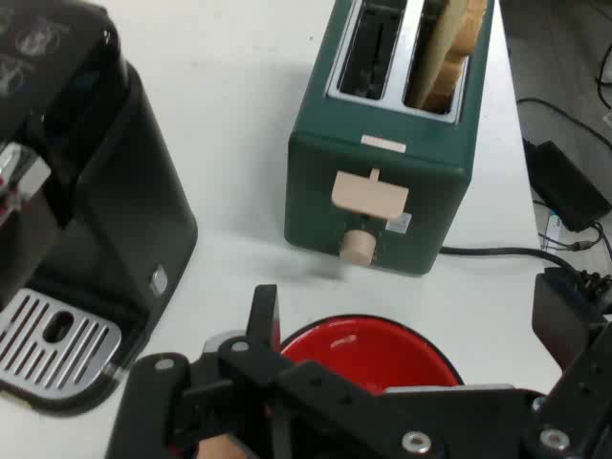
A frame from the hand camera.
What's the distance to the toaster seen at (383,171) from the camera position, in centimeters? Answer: 39.6 centimeters
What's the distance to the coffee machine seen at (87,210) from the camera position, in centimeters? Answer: 33.5 centimeters
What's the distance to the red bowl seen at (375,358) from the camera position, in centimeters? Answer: 43.6 centimeters
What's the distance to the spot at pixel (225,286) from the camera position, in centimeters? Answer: 50.6 centimeters
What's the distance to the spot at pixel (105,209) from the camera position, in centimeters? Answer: 35.0 centimeters
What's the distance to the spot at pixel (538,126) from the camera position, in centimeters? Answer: 137.5 centimeters
